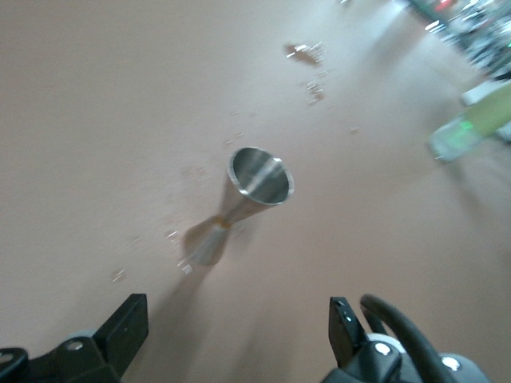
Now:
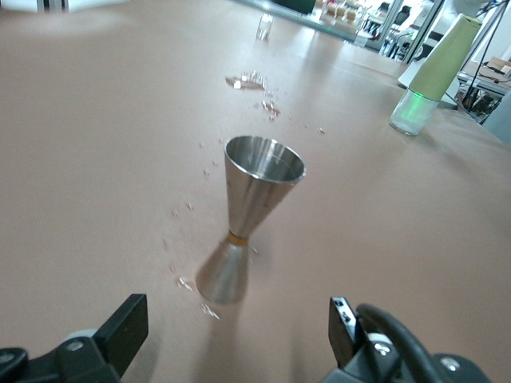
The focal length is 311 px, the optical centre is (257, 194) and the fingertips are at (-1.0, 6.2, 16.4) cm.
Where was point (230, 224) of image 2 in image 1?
[221, 209]
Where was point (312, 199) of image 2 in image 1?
[312, 197]
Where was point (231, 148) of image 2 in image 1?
[237, 158]
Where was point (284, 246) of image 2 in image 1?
[266, 232]
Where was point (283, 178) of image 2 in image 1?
[268, 199]
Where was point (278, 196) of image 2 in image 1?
[259, 211]
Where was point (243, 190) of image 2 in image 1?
[233, 196]
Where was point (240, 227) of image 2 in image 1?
[226, 216]
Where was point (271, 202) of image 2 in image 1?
[253, 211]
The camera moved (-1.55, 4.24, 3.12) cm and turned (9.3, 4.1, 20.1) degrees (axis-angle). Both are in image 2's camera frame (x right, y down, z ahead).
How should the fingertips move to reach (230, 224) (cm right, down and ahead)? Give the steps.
In image 1: (221, 209)
Lens distortion: small
With the camera's turn undone = (221, 209) rotated by (-9.3, -4.1, -20.1) degrees = (214, 276)
Disparity in y = 276 − 224 = 52 px
Pixels from centre = 276 − 194 = 82 px
Depth = (focal length × move down − pixels from centre × move ahead) / disparity = (311 × 4.24 − 82 × 3.12) / 52 = (1318.64 − 255.84) / 52 = 1062.8 / 52 = 20.4 cm
Right of the camera = (x − centre x) × depth / focal length = (230 − 257) × 20.4 / 311 = -1.8 cm
Down from the camera = (y − centre y) × depth / focal length = (224 − 194) × 20.4 / 311 = 2.0 cm
From the fingertips = (right, down, depth) − fingertips = (-1.8, 2.0, 20.4) − (-1.0, 6.2, 16.4) = (-0.8, -4.2, 4.0) cm
Is that point where the fingertips would close? no
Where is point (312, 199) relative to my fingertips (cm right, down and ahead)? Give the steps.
In image 1: (312, 197)
Lens distortion: small
With the camera's turn undone = (312, 197) rotated by (-9.3, -4.1, -20.1) degrees = (297, 231)
Disparity in y = 231 − 199 = 32 px
Pixels from centre = 231 − 194 = 37 px
Depth = (focal length × move down − pixels from centre × move ahead) / disparity = (311 × 4.24 − 37 × 3.12) / 32 = (1318.64 − 115.44) / 32 = 1203.2 / 32 = 37.6 cm
Right of the camera = (x − centre x) × depth / focal length = (312 − 257) × 37.6 / 311 = 6.6 cm
Down from the camera = (y − centre y) × depth / focal length = (199 − 194) × 37.6 / 311 = 0.6 cm
From the fingertips = (right, down, depth) − fingertips = (6.6, 0.6, 37.6) − (-1.0, 6.2, 16.4) = (7.6, -5.6, 21.2) cm
Is that point where the fingertips would close? no
